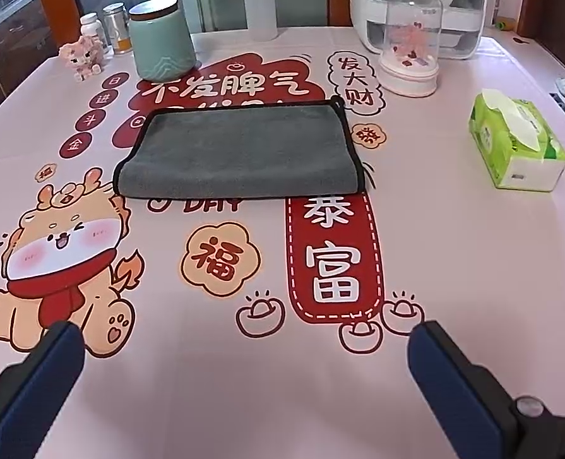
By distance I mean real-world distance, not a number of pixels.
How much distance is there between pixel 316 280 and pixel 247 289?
0.223 feet

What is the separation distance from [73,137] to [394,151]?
49.5 cm

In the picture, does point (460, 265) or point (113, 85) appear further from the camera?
point (113, 85)

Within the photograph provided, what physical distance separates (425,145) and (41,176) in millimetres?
558

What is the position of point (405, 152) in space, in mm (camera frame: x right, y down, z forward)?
(166, -101, 492)

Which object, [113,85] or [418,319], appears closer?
[418,319]

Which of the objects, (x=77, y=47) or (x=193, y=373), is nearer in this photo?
(x=193, y=373)

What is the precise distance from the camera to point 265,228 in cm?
41.8

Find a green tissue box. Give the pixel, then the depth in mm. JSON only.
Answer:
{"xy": [519, 146], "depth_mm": 403}

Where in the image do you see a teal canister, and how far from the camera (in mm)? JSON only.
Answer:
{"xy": [161, 38], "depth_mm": 575}

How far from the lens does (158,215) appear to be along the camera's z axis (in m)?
0.43

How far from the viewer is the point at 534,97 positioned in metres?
0.59

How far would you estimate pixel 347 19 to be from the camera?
0.78 meters

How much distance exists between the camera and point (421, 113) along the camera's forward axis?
54.9 centimetres

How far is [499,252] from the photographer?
1.262ft

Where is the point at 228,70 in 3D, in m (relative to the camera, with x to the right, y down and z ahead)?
(-0.094, -0.288, 0.654)

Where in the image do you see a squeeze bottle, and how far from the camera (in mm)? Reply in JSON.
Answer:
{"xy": [261, 7], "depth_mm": 678}

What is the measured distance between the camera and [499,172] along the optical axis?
1.411ft

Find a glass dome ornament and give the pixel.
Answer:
(411, 45)

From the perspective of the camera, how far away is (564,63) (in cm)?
226.0

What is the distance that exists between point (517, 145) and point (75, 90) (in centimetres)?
77.0
